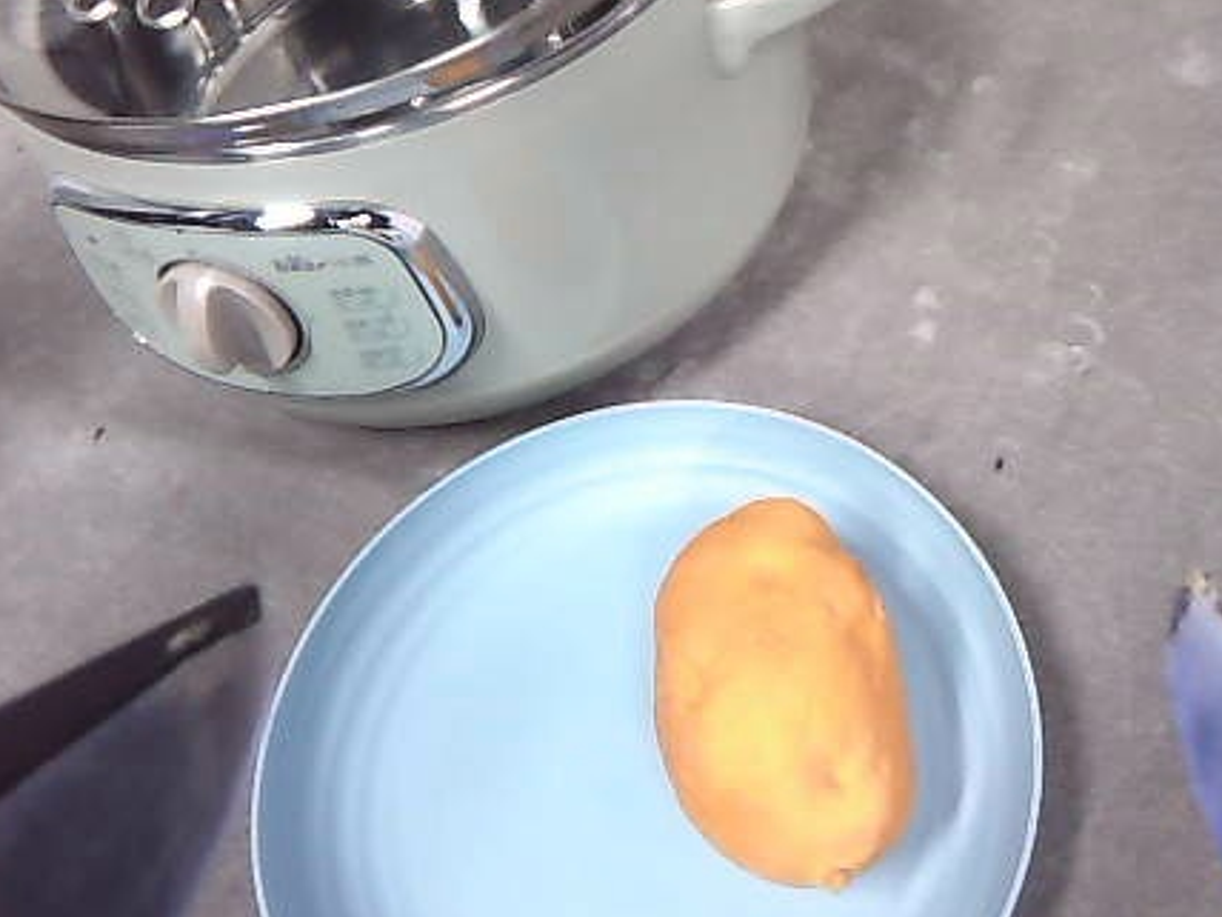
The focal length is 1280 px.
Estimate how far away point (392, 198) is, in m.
0.326
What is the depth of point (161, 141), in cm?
32.0
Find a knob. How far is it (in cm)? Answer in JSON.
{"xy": [229, 318], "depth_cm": 34.7}
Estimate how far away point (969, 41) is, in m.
0.497
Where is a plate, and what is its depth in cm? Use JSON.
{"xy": [489, 884], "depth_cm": 32.8}
